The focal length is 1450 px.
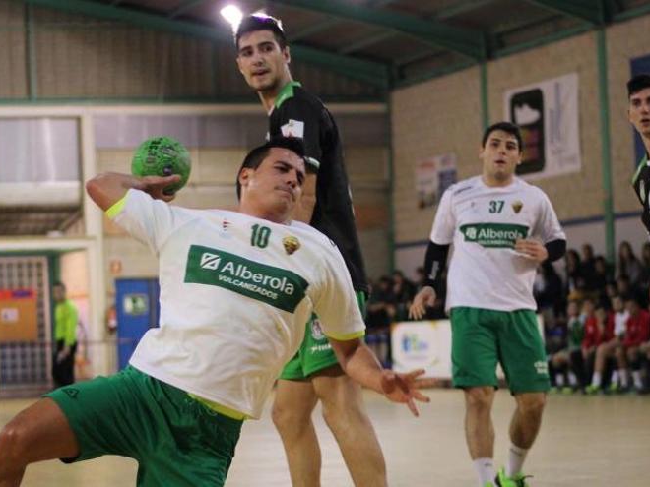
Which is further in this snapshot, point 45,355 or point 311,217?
point 45,355

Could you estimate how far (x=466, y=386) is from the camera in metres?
8.68

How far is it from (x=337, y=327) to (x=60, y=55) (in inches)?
1040

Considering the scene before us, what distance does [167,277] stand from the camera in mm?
5228

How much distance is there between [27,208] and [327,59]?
7.26 metres

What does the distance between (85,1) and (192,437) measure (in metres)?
26.8

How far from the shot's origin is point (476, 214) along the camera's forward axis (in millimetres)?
9122

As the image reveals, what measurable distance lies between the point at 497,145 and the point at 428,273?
0.96 meters

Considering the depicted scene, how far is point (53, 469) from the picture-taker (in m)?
11.0

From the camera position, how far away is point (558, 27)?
2686cm

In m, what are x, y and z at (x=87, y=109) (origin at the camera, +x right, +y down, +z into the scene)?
(-5.07, -2.85, 30.81)

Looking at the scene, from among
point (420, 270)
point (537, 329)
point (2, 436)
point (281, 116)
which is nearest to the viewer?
point (2, 436)

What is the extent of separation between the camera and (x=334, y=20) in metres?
29.2

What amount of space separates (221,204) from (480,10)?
7354 mm

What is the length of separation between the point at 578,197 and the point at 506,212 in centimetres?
1769

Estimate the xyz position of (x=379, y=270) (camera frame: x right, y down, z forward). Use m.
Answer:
(1.23, 0.60, 32.40)

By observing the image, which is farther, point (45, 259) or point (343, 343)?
point (45, 259)

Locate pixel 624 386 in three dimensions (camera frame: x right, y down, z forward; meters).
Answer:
(4.34, 2.06, 20.89)

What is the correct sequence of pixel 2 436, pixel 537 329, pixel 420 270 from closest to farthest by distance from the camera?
pixel 2 436, pixel 537 329, pixel 420 270

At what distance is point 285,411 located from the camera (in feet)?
22.7

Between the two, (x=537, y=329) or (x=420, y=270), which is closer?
(x=537, y=329)

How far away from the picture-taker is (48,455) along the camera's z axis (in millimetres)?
4964

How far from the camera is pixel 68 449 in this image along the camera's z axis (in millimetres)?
5014
